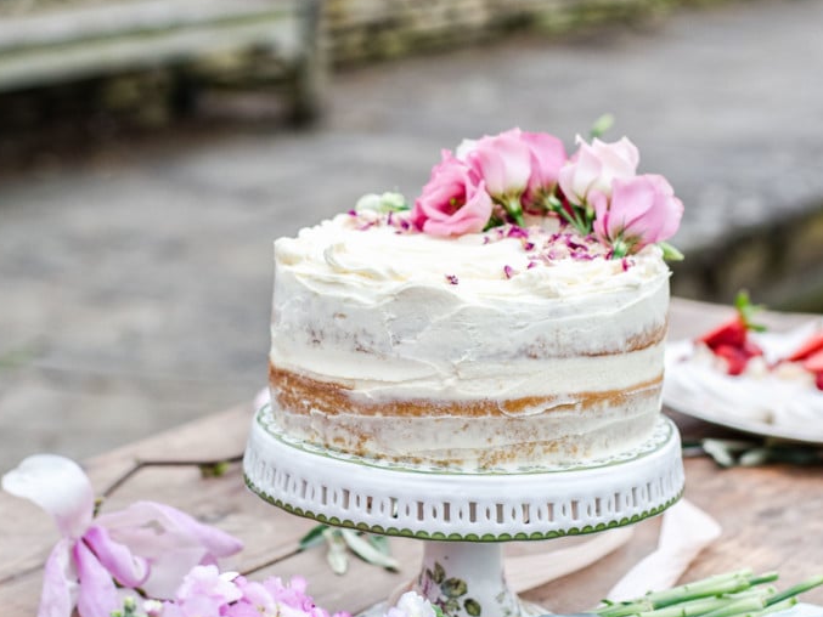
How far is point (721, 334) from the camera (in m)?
2.59
